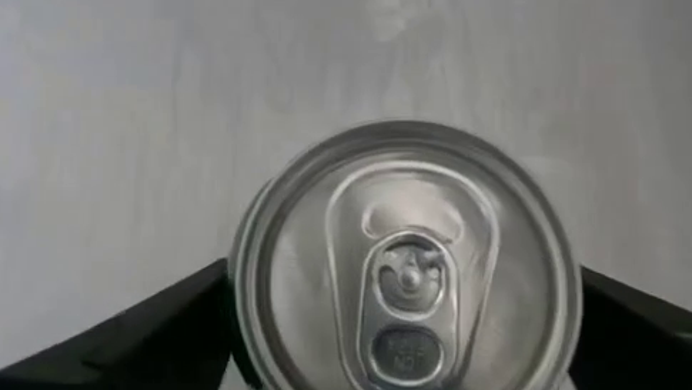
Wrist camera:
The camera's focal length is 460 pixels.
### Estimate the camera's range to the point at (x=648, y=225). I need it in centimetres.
20.5 centimetres.

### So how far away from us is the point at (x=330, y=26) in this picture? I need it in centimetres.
23.1 centimetres.

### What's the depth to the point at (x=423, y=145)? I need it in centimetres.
10.0 centimetres.

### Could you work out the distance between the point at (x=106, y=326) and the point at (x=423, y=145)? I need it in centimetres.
6.9 centimetres.

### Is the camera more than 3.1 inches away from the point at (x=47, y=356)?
No.

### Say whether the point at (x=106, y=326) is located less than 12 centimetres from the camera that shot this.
Yes.

